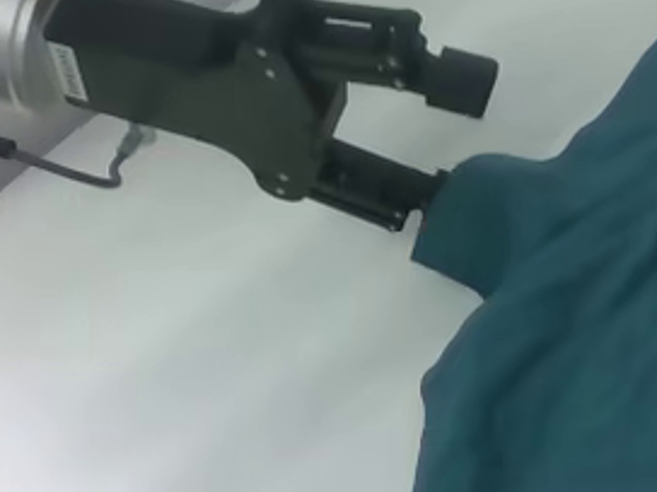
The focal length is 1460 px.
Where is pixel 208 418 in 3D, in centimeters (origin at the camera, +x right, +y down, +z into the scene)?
(-4.5, 6.5, 55.2)

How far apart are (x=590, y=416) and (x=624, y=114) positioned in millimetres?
139

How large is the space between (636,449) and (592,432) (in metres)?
0.017

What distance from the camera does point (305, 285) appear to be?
0.572 m

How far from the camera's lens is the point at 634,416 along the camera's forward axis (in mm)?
411

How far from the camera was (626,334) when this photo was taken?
1.420 ft

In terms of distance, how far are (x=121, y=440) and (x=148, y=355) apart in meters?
0.044

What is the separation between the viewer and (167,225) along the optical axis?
676 millimetres

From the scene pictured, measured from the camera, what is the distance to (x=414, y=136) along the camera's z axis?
597 millimetres

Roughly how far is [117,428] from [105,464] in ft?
0.060

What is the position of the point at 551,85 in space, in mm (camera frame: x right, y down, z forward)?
(86, -62, 560)

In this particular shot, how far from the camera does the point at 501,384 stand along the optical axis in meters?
0.448

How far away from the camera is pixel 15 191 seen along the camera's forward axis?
81.4 cm

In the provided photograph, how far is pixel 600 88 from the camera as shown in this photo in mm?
541

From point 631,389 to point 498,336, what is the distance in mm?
55

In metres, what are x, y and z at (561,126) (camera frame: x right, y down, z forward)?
(0.086, -0.044, 0.538)

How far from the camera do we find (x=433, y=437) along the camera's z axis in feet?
1.462

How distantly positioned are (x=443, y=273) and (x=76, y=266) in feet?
0.813
